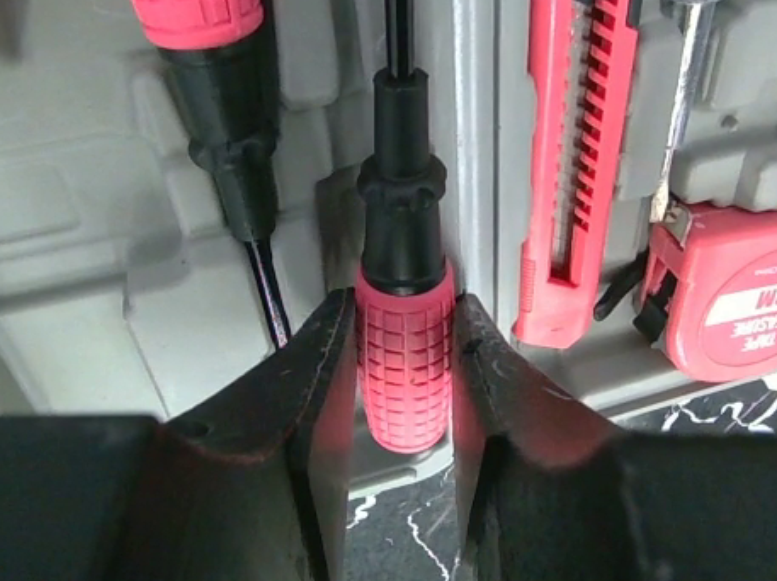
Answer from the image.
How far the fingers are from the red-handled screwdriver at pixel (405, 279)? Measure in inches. 1.0
